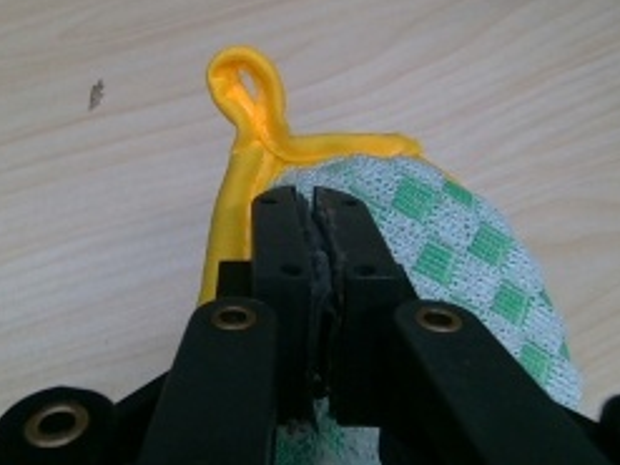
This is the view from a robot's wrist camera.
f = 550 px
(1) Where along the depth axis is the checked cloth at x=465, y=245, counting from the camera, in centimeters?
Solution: roughly 13.8 cm
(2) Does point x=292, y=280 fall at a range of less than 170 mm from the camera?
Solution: yes
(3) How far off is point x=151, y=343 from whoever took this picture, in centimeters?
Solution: roughly 19.5 cm
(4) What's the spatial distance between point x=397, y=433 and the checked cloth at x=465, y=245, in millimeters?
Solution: roughly 69 mm
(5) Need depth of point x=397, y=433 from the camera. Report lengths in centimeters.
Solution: roughly 7.9 cm
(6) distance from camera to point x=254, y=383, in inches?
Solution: roughly 2.4 in
